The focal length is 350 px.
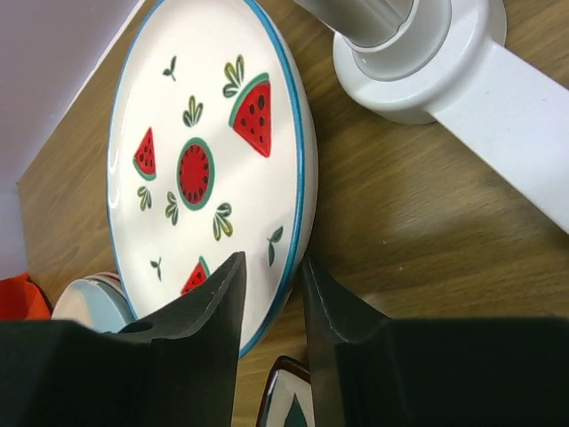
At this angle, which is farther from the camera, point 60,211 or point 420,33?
point 60,211

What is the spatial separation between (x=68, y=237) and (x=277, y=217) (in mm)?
326

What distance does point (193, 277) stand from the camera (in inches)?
8.38

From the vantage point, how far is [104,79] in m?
0.326

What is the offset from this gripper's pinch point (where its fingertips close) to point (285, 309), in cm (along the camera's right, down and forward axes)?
(0.5, 3.2, 4.4)

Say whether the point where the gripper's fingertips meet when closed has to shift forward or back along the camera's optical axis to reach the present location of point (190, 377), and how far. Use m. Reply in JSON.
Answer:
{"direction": "back", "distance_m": 0.082}

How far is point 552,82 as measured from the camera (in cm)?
10.3

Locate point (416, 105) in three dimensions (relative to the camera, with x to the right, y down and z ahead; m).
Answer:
(0.046, -0.039, 0.123)

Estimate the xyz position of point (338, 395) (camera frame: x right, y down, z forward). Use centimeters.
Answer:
(0.9, 3.0, 5.8)

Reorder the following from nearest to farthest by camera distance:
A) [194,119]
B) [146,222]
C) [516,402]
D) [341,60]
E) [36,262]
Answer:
[516,402] < [341,60] < [194,119] < [146,222] < [36,262]

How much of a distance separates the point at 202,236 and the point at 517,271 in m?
0.159

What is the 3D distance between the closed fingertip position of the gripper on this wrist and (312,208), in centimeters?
2.8

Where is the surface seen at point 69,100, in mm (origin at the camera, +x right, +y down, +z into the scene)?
(-239, -127, 380)

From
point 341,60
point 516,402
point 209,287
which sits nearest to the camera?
point 516,402

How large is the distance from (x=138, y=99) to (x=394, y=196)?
186mm

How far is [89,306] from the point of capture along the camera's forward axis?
0.288m

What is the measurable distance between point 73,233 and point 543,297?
41.2cm

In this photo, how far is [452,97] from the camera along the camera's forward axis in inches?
4.66

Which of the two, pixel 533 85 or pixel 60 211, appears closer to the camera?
pixel 533 85

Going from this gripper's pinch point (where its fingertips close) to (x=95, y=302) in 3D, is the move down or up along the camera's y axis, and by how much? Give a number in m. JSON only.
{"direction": "down", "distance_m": 0.051}

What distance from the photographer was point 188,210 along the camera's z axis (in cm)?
21.7

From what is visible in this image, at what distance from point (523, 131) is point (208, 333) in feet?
0.359

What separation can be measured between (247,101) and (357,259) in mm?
96

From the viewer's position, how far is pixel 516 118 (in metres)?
0.108

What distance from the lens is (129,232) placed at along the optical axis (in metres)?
0.251

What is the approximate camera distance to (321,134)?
17.8 centimetres
